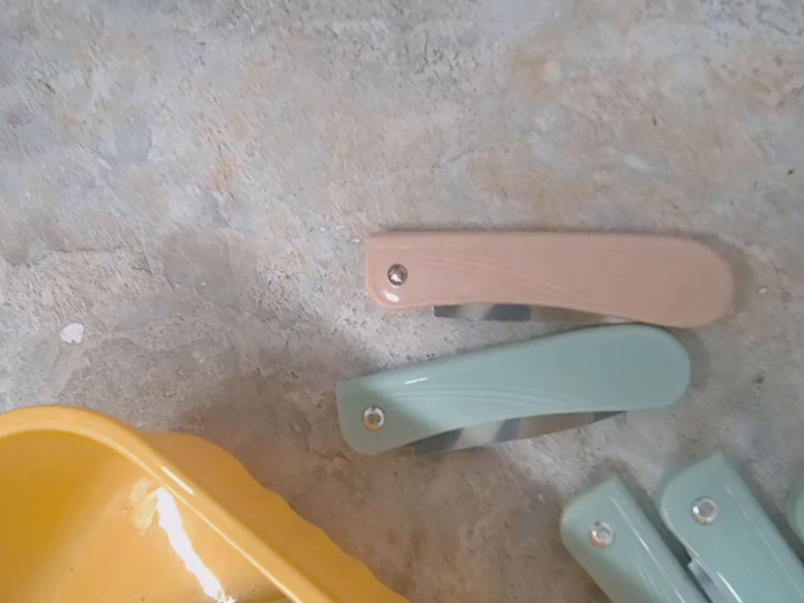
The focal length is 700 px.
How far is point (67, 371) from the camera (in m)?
0.25
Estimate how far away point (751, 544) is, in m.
0.18
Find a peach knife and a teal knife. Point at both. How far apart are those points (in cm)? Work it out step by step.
Peach knife: pixel (549, 278), depth ~ 19.6 cm
Teal knife: pixel (508, 392), depth ~ 19.7 cm
Gap in the image plane ~ 3.2 cm
Depth gap = 19.7 - 19.6 = 0.1 cm
Straight-line distance = sqrt(gap in the image plane**2 + depth gap**2) = sqrt(3.2**2 + 0.1**2) = 3.2 cm
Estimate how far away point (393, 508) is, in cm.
21.4
